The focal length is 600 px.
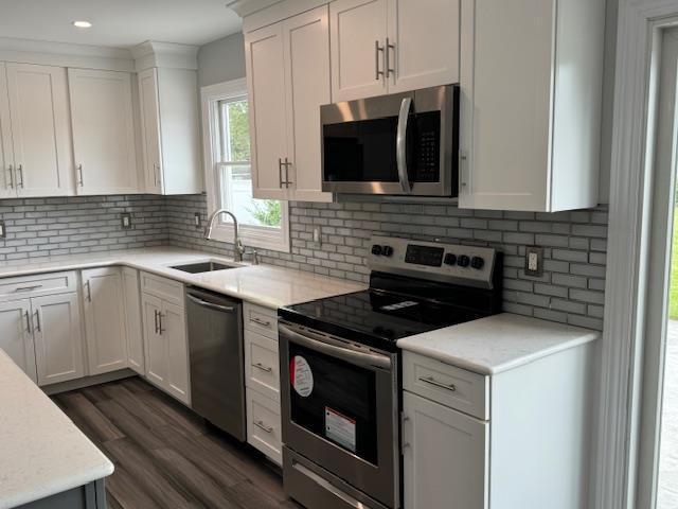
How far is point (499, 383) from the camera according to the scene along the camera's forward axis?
1.91m

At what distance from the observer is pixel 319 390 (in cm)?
253

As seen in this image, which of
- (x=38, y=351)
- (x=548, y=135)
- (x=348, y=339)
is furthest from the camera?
(x=38, y=351)

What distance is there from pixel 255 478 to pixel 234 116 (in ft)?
8.32

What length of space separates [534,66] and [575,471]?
1472 mm

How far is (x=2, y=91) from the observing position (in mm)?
4129

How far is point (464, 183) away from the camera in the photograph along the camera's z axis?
2.24 metres

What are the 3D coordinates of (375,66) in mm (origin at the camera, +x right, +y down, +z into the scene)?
(154, -792, 2539)

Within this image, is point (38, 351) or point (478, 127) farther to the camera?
point (38, 351)

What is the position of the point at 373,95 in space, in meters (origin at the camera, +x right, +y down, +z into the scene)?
(0.15, -0.68, 2.58)

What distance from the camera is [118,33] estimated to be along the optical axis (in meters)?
4.02

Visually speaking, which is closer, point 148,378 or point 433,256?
point 433,256

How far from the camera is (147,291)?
4086mm

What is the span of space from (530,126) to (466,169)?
292 millimetres

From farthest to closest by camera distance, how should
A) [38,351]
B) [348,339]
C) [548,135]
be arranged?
[38,351] → [348,339] → [548,135]

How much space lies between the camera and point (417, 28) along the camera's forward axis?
2332 mm

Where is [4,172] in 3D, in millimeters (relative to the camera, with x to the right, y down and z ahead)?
(-2325, -571, 4195)

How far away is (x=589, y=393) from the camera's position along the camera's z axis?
2254mm

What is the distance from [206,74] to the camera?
14.7 feet

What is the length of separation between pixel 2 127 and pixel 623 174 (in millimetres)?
3951

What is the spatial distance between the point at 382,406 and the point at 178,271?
2.02 m

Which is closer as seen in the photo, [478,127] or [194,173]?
[478,127]

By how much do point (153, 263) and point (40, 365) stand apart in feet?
3.40
